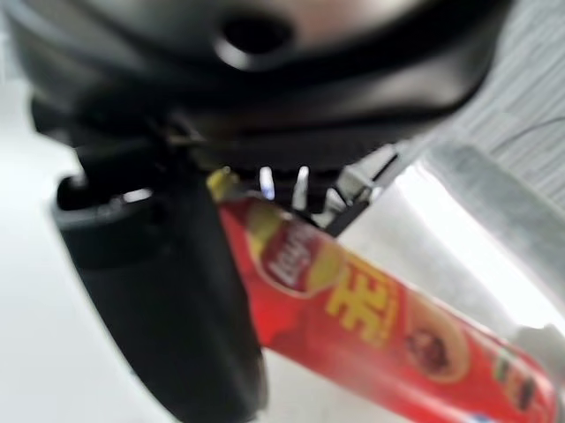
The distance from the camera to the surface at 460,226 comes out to 260 mm.
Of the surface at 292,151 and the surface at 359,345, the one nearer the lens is the surface at 292,151.
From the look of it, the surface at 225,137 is 59 mm from the camera.
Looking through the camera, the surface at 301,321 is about 117 mm away.
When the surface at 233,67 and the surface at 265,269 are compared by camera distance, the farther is the surface at 265,269.
